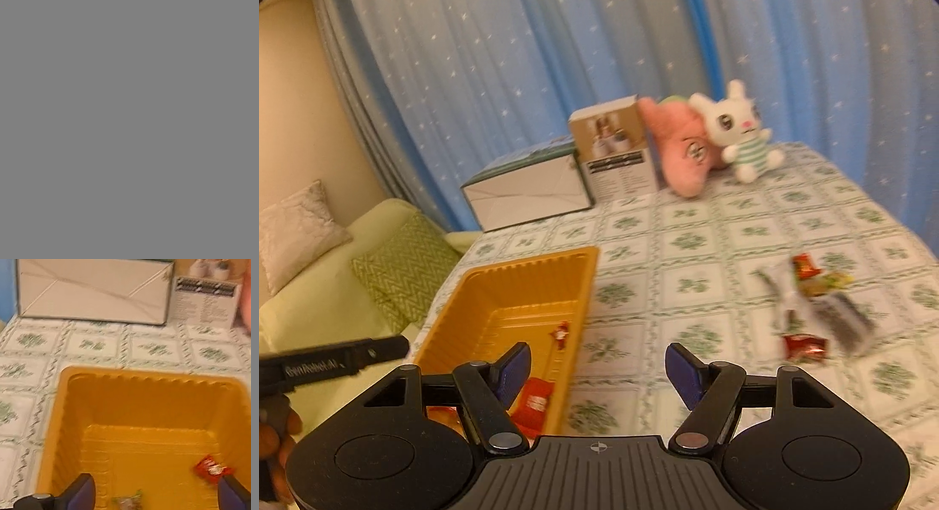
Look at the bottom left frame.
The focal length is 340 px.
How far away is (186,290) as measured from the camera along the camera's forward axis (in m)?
0.597

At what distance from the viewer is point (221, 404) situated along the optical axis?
1.295ft

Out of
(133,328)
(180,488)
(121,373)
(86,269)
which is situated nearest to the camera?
(180,488)

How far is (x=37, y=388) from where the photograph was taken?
1.478 ft

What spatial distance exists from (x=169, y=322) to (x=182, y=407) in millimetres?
273

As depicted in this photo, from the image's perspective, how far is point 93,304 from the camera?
59.2 cm

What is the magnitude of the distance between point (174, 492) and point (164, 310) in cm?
36.1

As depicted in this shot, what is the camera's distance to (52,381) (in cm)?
46.5

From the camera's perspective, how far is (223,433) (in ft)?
1.270

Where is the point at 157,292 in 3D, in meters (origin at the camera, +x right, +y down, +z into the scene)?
(0.053, -0.161, 0.579)

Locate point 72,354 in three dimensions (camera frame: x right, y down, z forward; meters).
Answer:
(-0.081, -0.046, 0.519)

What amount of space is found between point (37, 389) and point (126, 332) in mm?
209

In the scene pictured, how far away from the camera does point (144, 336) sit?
0.580 metres

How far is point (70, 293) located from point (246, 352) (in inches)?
12.82

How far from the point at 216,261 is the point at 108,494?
440mm

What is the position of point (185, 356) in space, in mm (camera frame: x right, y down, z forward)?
(95, -45, 540)

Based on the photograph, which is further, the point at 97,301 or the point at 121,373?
the point at 97,301

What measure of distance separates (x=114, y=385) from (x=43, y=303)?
0.286 meters

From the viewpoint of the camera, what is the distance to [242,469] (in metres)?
0.329

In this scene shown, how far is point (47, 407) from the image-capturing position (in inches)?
16.62

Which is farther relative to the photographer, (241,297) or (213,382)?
(241,297)

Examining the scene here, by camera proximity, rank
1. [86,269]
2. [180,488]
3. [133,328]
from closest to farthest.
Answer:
[180,488], [86,269], [133,328]

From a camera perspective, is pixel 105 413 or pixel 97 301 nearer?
pixel 105 413
